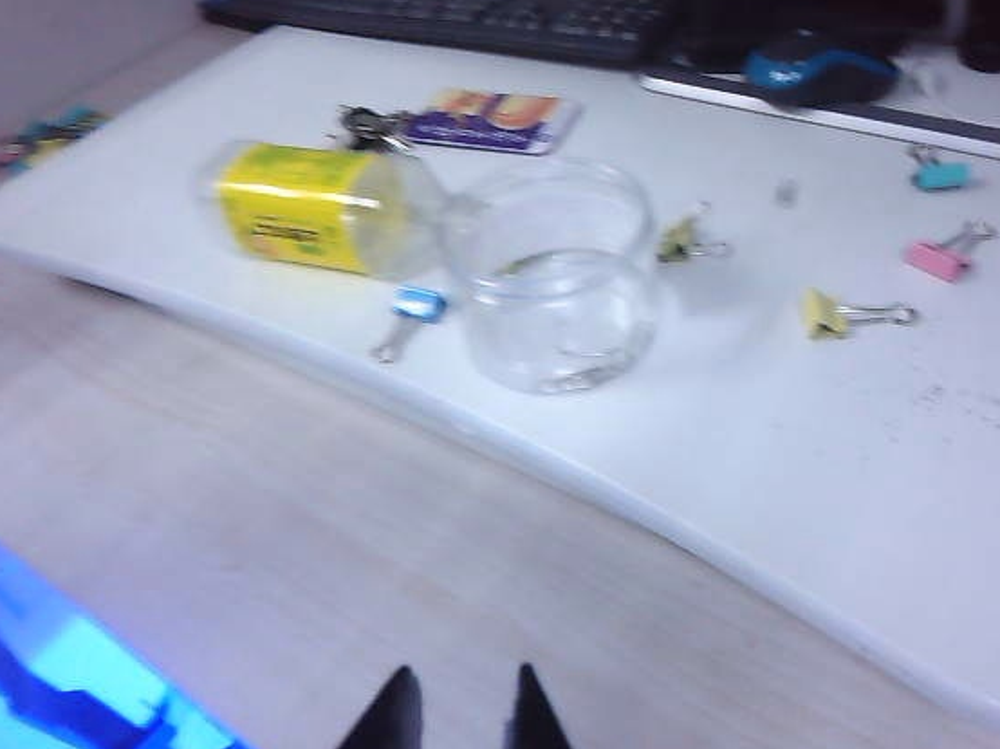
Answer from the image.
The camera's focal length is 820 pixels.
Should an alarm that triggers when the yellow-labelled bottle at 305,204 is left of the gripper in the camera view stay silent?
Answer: No.
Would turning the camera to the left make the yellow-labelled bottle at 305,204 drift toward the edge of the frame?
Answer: No.
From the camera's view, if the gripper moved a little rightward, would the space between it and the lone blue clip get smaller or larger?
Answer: Larger.
